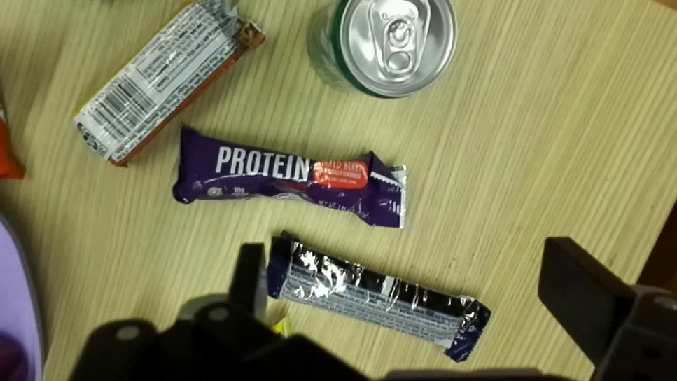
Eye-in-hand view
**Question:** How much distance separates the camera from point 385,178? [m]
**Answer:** 0.330 m

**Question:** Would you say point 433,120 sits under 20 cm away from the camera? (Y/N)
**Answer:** N

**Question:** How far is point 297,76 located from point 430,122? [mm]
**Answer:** 94 mm

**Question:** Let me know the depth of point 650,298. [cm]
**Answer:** 12.1 cm

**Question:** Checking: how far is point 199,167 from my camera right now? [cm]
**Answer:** 30.8 cm

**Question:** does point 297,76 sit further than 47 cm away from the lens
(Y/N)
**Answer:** N

